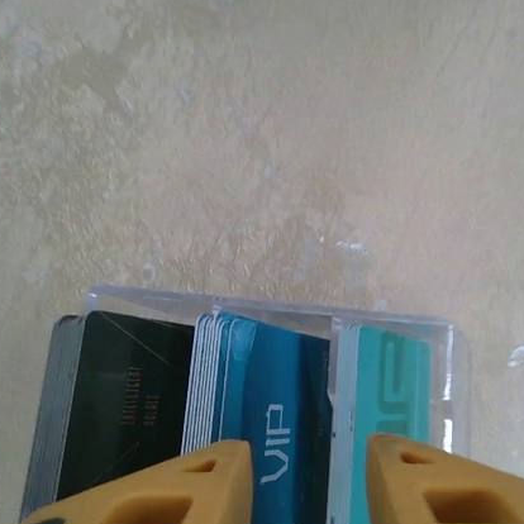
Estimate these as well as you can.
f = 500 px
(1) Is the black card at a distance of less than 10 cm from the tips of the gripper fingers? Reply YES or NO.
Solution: YES
